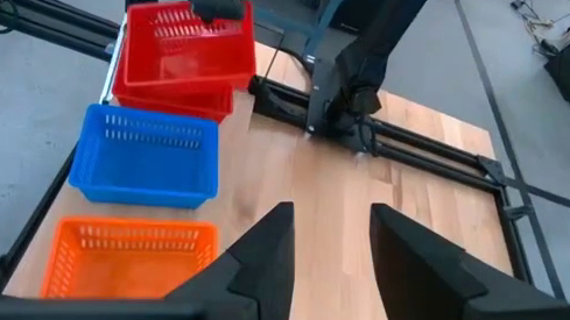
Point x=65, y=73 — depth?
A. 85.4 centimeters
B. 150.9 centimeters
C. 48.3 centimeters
B
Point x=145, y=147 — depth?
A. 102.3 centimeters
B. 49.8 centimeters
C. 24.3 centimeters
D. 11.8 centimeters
B
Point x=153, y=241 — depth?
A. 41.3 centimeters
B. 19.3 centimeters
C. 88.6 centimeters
A
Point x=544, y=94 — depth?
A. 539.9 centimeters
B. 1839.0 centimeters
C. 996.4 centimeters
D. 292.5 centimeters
D
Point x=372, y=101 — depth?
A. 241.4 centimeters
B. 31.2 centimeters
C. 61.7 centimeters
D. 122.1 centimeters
C
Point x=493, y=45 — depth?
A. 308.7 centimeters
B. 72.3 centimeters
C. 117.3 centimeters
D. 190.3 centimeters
A
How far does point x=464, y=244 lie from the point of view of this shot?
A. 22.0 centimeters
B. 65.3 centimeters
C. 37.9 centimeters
B
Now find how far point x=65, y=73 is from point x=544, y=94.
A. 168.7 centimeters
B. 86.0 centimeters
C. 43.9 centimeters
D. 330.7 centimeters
D
